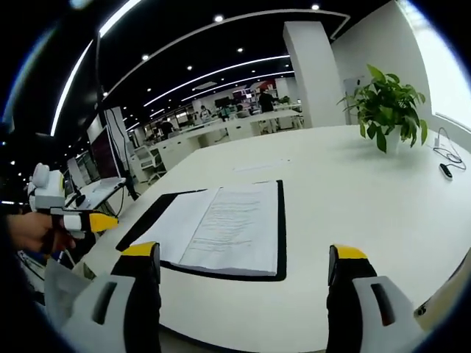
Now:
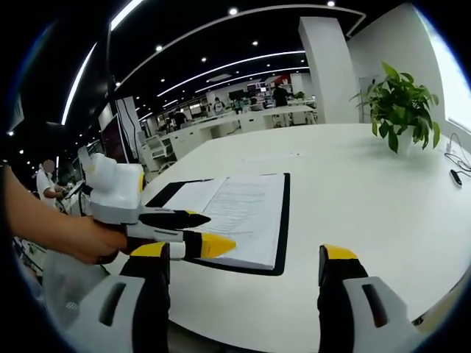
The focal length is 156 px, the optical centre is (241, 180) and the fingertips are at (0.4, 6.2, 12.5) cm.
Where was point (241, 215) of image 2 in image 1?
[238, 225]
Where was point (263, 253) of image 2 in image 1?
[264, 260]
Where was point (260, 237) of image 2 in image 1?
[259, 246]
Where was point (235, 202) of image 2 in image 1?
[230, 212]
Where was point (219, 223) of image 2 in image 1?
[218, 234]
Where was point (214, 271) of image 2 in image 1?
[216, 280]
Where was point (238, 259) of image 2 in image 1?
[240, 268]
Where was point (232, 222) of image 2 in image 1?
[230, 232]
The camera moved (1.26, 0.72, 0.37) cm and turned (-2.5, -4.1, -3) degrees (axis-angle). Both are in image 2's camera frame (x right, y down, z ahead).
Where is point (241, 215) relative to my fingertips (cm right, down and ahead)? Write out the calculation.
In image 1: (238, 225)
Lens distortion: small
With the camera's turn undone = (238, 225) rotated by (2.5, 4.1, 3) degrees = (247, 218)
Parallax in x = 247 - 241 = 6 px, too small to triangulate
Estimated depth ≈ 32.3 cm
Right of the camera ≈ -0.1 cm
Down from the camera ≈ 7.4 cm
From the fingertips = (right, down, depth) - fingertips = (-0.1, 7.4, 32.3) - (0.4, 6.2, 12.5) = (-0.5, 1.2, 19.8) cm
If I closed now, would that point be between the fingertips? no
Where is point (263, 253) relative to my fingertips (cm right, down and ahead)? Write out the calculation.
In image 1: (264, 260)
Lens distortion: small
With the camera's turn undone = (264, 260) rotated by (2.5, 4.1, 3) degrees = (271, 254)
Parallax in x = 271 - 263 = 8 px, too small to triangulate
Estimated depth ≈ 22.6 cm
Right of the camera ≈ 3.4 cm
Down from the camera ≈ 11.5 cm
From the fingertips = (right, down, depth) - fingertips = (3.4, 11.5, 22.6) - (0.4, 6.2, 12.5) = (3.0, 5.3, 10.1) cm
If I closed now, would that point be between the fingertips? no
